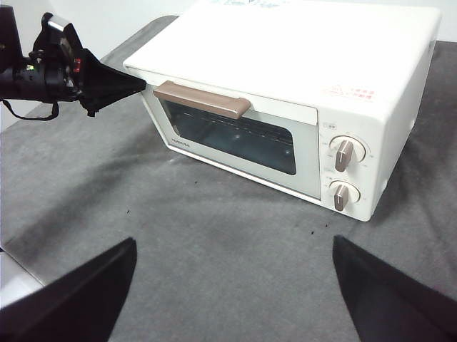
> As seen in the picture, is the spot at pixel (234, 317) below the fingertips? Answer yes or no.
Yes.
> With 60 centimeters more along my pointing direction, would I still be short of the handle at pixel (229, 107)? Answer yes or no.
No.
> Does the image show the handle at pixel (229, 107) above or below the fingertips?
Above.
